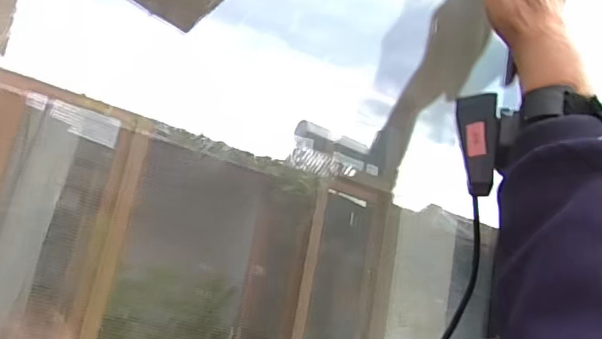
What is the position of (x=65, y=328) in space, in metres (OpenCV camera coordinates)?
(-1.165, 0.796, 2.594)

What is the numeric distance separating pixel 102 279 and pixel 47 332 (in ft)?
1.12

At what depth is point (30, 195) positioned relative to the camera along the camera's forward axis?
2.56 metres

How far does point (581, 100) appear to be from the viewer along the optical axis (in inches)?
11.64

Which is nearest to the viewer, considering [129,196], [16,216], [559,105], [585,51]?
[559,105]

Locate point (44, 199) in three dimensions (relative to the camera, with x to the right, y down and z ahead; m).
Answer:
(-1.263, 0.154, 2.611)

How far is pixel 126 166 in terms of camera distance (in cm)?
279.8

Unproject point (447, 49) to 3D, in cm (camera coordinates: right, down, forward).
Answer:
(41.3, -33.4, 137.4)

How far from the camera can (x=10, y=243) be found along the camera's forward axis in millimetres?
2484

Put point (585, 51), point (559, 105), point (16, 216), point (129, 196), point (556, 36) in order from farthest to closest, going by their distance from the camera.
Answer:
point (129, 196), point (16, 216), point (585, 51), point (556, 36), point (559, 105)

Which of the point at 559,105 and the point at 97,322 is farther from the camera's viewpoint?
the point at 97,322

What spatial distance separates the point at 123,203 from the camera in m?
2.79

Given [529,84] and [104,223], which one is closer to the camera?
[529,84]

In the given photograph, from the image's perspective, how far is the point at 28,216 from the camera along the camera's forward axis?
2.56 metres

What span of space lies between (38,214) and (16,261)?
0.792 feet

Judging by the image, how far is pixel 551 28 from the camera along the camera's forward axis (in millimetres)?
338

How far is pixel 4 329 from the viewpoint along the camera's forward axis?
2429mm

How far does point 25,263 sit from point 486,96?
2.67 metres

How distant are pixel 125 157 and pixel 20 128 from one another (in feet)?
1.62

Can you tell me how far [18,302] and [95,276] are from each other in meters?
0.35

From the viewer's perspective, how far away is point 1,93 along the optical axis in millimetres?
2467

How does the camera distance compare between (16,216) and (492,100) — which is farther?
(16,216)

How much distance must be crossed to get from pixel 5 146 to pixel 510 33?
2.67m
